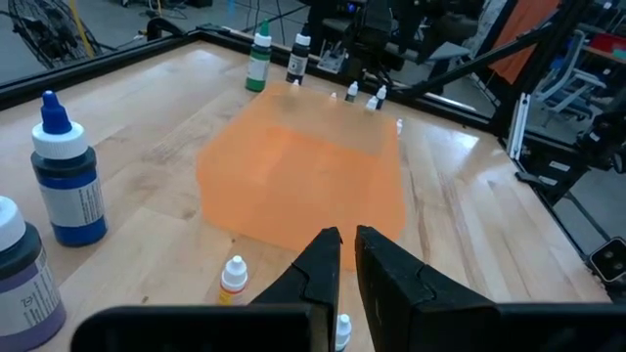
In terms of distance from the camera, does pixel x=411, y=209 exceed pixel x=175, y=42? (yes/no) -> no
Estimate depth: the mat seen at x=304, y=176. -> 0.398 meters
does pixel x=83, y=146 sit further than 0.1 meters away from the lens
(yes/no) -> yes
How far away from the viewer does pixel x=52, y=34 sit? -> 1.656 meters
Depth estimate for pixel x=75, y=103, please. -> 0.398 meters
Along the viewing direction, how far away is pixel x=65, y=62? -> 1.722 meters
